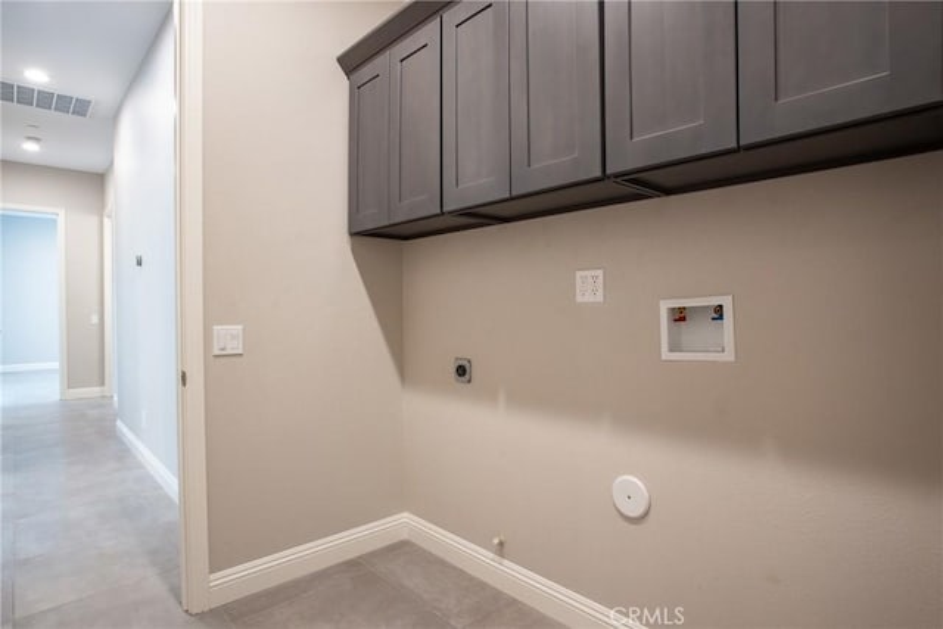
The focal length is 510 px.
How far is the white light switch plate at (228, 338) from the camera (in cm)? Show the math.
Endpoints: (212, 340), (243, 340)
Actual span ≈ 12.3 cm
Span in pixels = 243 - 212 = 31 px
Depth = focal length × actual span / span in pixels = 510 × 12.3 / 31 = 202.4 cm
